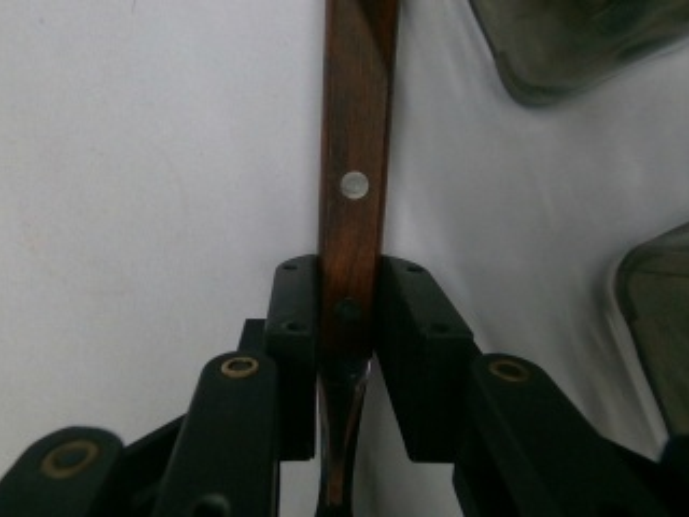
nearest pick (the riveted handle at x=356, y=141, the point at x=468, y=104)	riveted handle at x=356, y=141
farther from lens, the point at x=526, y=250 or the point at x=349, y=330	point at x=526, y=250
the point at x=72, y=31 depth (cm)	9.7
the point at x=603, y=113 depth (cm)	10.9
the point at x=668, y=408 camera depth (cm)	11.0
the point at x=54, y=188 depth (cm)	9.9
